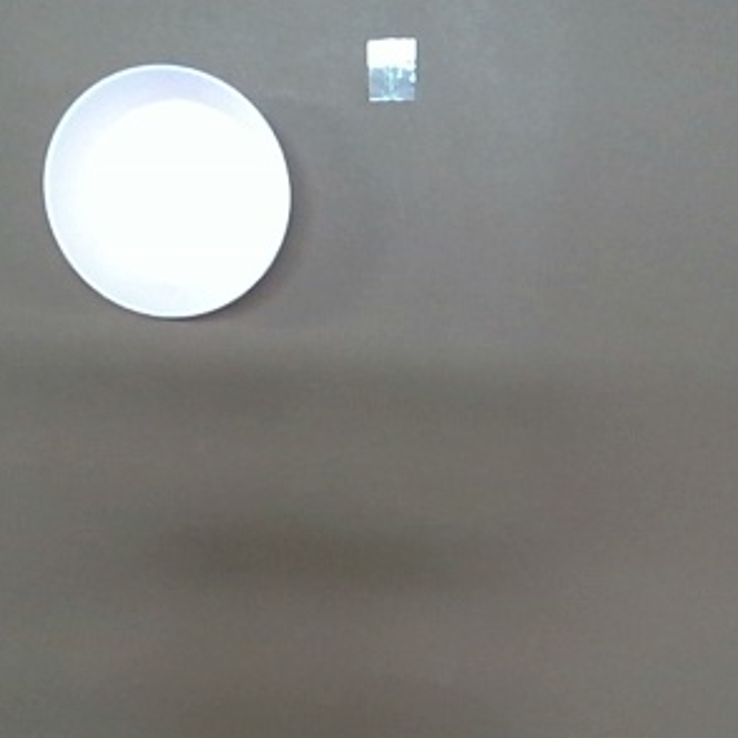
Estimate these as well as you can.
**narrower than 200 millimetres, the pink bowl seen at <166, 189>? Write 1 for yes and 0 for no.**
1

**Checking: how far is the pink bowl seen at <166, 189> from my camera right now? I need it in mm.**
514

